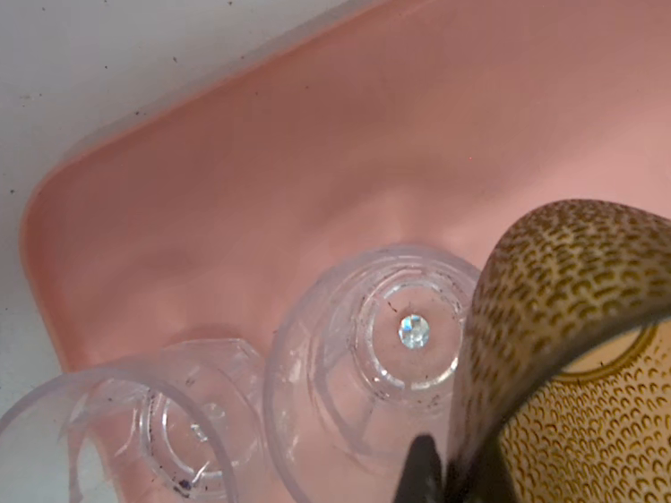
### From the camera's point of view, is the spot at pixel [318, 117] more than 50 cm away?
nope

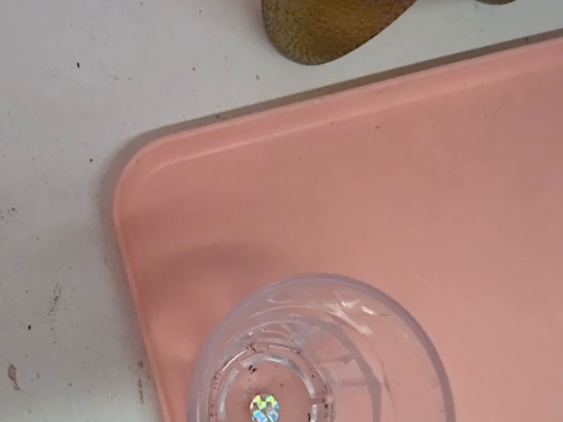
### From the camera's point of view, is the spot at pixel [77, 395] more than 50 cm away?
nope

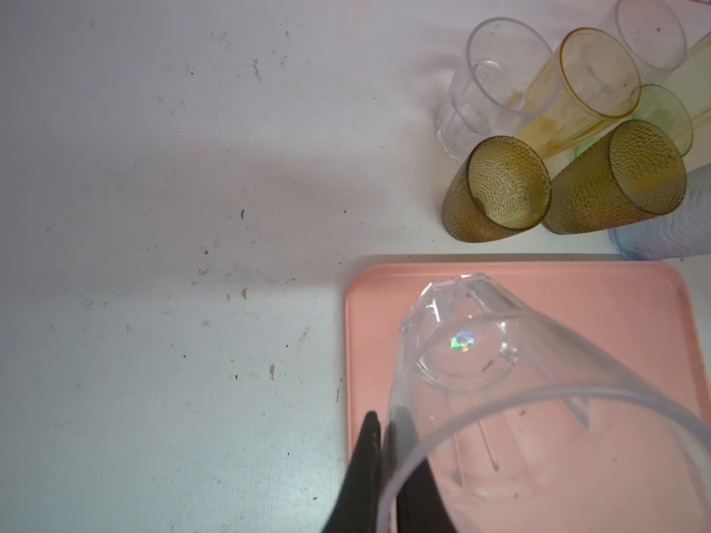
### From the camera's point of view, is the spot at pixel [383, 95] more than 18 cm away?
yep

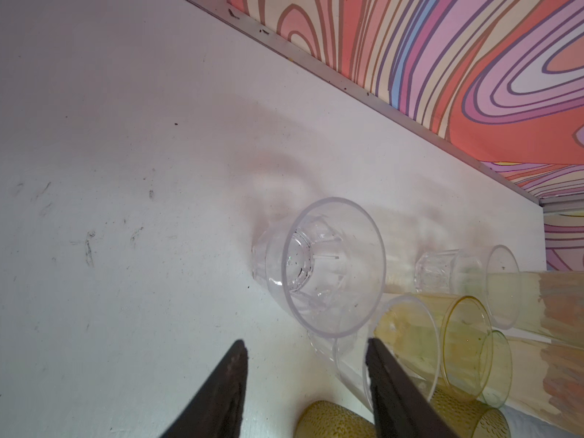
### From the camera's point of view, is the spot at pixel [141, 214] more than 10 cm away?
yep

